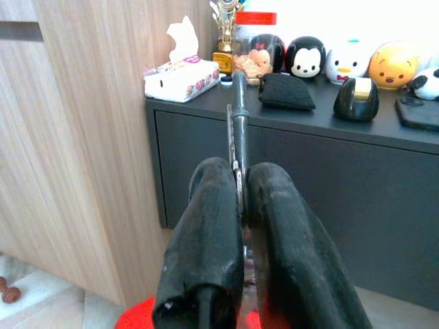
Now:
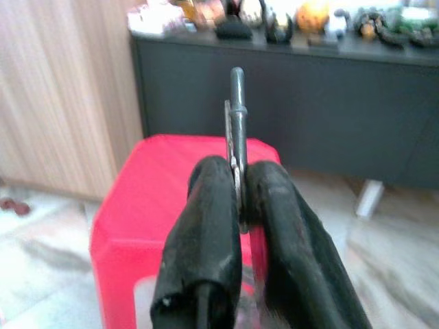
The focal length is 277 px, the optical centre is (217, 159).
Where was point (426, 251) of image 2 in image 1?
out of view
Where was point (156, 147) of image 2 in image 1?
out of view
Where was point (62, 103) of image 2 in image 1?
[51, 190]
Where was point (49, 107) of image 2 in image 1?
[38, 192]
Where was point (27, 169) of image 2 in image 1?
[20, 249]
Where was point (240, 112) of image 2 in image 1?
moved
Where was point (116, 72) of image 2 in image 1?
[123, 153]
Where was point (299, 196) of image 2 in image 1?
on the gripper
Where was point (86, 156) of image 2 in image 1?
[81, 251]
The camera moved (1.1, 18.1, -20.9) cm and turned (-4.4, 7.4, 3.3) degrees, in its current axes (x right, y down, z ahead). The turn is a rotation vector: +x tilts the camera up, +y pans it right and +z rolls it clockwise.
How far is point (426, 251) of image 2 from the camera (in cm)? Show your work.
Match in image 1: out of view, so can't triangulate
Depth by eye: about 83.2 cm
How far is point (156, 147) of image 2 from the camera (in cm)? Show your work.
Match in image 1: out of view, so can't triangulate
Depth by eye: about 48.0 cm
